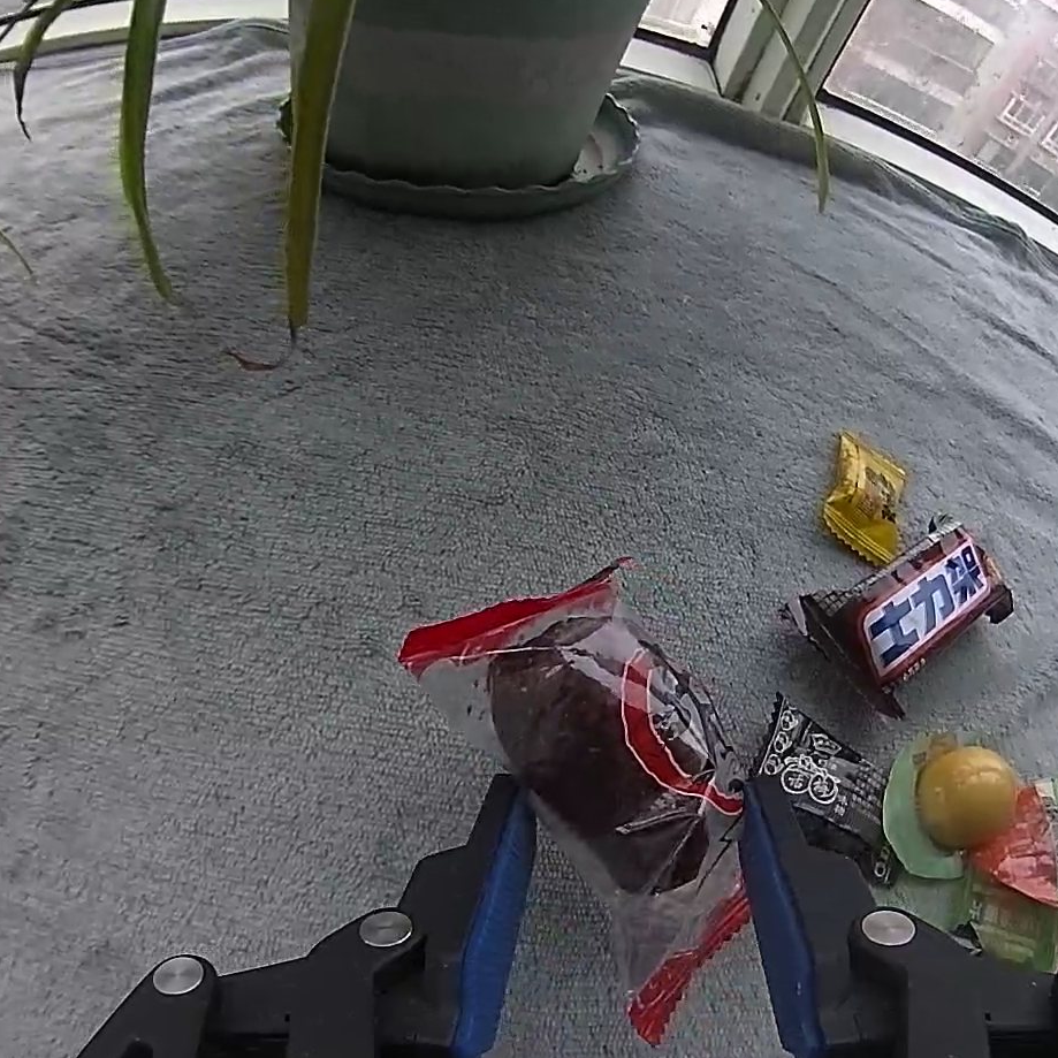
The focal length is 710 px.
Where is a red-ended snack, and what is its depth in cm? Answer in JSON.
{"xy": [615, 743], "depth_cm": 11.0}
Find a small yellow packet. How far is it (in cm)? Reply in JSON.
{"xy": [870, 482], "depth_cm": 20.6}
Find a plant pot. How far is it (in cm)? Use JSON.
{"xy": [487, 42], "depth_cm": 16.1}
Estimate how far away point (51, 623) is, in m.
0.124
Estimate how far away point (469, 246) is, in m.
0.215
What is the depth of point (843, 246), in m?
0.292
